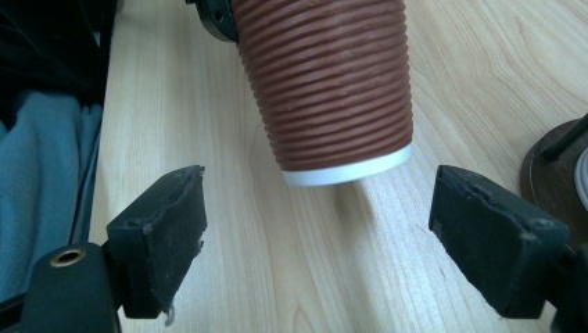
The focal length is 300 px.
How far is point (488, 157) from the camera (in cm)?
19.1
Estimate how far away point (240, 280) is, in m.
0.173
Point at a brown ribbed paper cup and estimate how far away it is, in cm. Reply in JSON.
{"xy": [323, 47], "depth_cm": 10.7}
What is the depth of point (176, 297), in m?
0.172
